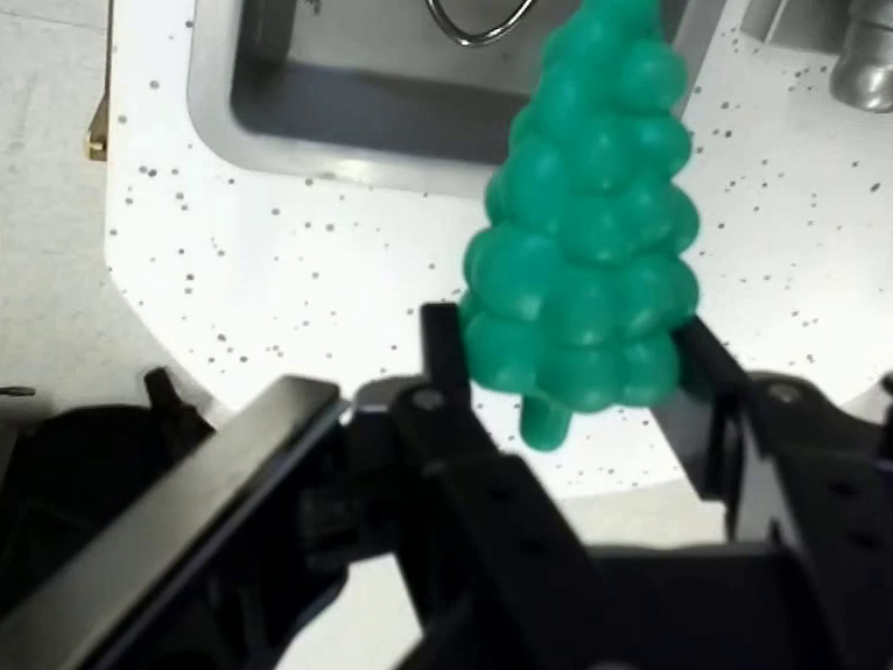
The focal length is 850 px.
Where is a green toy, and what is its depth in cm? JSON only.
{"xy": [581, 297], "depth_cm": 14.5}
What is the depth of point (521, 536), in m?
0.093
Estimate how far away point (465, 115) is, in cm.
35.7
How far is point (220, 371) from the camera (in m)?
0.367
